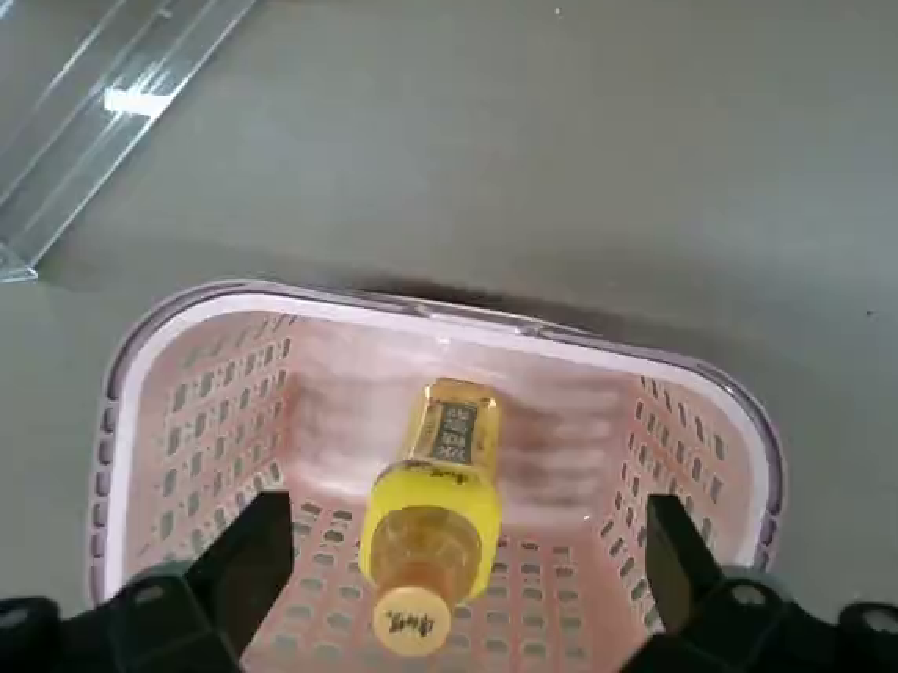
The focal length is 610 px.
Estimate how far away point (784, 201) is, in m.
0.422
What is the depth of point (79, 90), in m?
0.395
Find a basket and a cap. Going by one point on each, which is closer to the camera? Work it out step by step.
Basket: at (253, 386), depth ≈ 36.8 cm
Cap: at (410, 614), depth ≈ 22.0 cm
Depths: 22.0 < 36.8
Closer: cap
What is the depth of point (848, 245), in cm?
42.7
